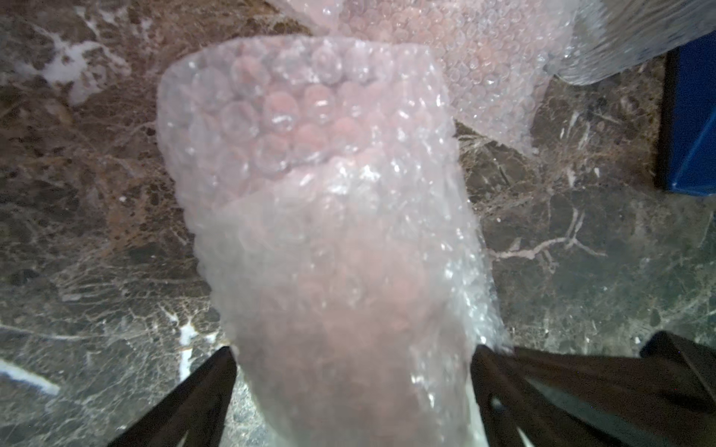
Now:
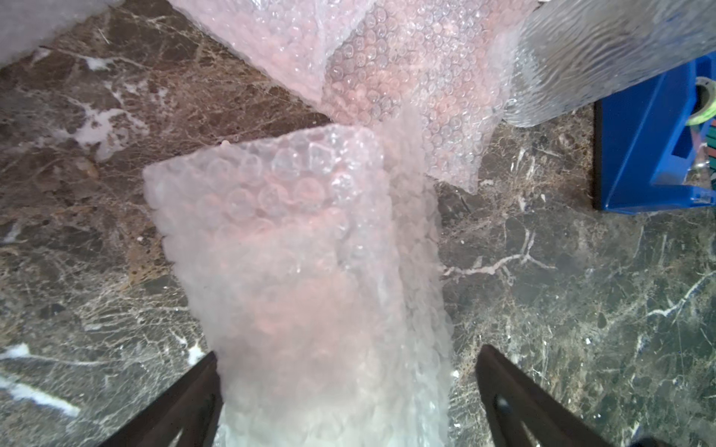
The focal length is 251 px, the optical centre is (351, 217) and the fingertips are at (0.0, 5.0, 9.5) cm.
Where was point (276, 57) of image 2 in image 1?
out of view
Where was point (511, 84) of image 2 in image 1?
[572, 25]
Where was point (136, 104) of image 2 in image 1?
[115, 37]
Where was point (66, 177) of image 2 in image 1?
[34, 122]
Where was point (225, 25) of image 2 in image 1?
out of view
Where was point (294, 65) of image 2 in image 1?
out of view
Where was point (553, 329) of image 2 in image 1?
[598, 325]
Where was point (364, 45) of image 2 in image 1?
out of view
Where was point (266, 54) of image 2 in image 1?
out of view
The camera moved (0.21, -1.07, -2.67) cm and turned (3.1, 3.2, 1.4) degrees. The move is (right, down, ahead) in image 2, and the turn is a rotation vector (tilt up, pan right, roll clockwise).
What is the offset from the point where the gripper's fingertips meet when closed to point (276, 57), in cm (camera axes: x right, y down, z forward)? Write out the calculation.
In image 1: out of view, so can't triangulate
Estimated depth ≈ 15.8 cm
Right of the camera ≈ -4.7 cm
Down from the camera ≈ -9.4 cm
Offset = (right, down, depth) - fingertips = (-4.7, -9.4, 15.8) - (0.0, 5.0, 9.5) = (-4.7, -14.4, 6.3) cm
Would the fingertips close on that exact spot? no
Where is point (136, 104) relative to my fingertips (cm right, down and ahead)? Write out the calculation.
In image 1: (115, 37)
Lens distortion: small
With the camera's turn undone = (115, 37) rotated by (-3.1, -3.2, -1.4) degrees = (92, 54)
Shift in y = 54 - 104 = -50 px
Pixels from centre = 54 - 217 = -163 px
Depth = (focal length * move down - pixels from centre * move ahead) / shift = (251 * (-1.07) - (-163) * (-2.67)) / (-50) = (-268.57 - 435.21) / (-50) = -703.78 / (-50) = 14.1 cm
Right of the camera ≈ -12.1 cm
Down from the camera ≈ -5.9 cm
Offset = (right, down, depth) - fingertips = (-12.1, -5.9, 14.1) - (0.0, 5.0, 9.5) = (-12.1, -10.9, 4.6) cm
Would the fingertips close on that exact spot? no
